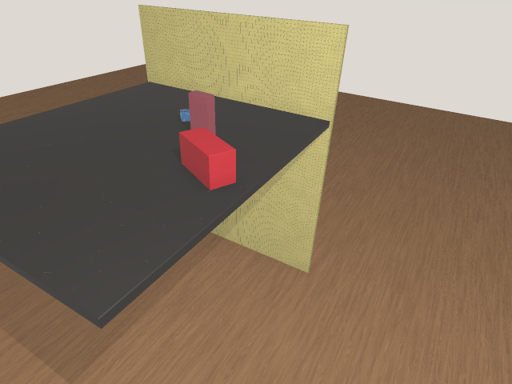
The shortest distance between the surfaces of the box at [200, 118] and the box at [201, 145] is 13.1 centimeters.
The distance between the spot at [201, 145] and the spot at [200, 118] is 29.8 centimeters.
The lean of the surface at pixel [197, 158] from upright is 0°.
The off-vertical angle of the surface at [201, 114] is 0°.
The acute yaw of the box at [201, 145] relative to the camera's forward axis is 36°.
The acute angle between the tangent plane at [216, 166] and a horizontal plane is 90°.
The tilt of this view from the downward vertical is 58°.
